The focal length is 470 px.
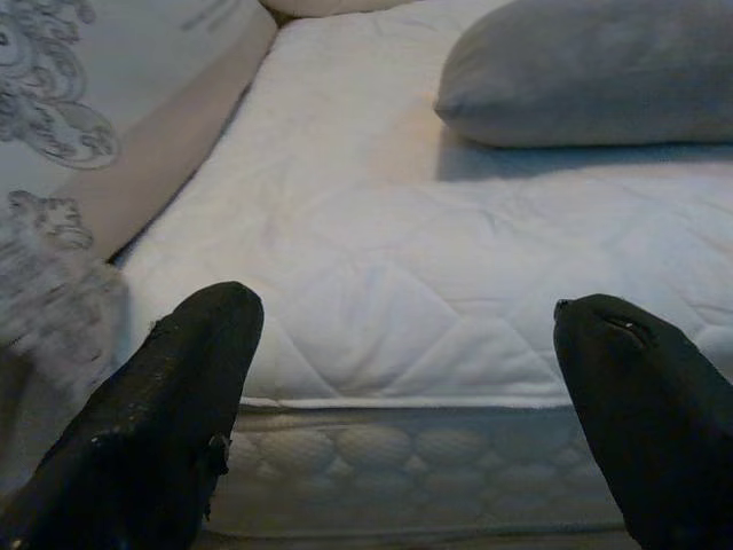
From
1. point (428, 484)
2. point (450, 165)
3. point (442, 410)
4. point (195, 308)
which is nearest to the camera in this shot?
point (195, 308)

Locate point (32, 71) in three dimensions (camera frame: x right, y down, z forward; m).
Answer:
(-0.302, -0.184, 0.422)

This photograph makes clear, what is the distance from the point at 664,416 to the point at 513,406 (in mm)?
336

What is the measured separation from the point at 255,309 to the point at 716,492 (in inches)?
3.21

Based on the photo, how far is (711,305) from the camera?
0.376 meters

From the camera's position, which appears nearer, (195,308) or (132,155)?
(195,308)

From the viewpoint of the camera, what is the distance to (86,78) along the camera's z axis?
0.473 meters

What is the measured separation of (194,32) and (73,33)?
0.250m

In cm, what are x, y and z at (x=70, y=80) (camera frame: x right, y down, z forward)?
(-29.0, -19.0, 45.5)

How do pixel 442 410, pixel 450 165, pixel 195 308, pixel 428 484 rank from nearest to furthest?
pixel 195 308 → pixel 442 410 → pixel 428 484 → pixel 450 165

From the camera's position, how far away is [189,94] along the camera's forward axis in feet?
2.101

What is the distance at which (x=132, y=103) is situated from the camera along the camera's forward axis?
52.6 centimetres

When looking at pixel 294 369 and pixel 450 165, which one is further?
pixel 450 165

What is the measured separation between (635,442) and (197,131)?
0.673m

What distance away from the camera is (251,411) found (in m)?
0.418

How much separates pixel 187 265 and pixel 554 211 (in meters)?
0.366

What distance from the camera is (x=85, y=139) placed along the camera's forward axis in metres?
0.457

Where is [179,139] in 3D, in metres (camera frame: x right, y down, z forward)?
(-0.244, -0.176, 0.599)

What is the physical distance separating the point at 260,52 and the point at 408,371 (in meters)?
0.831

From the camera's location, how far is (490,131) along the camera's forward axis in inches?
18.62

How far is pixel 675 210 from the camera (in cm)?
43.2

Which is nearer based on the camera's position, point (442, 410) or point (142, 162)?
point (442, 410)

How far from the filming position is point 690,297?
1.247ft
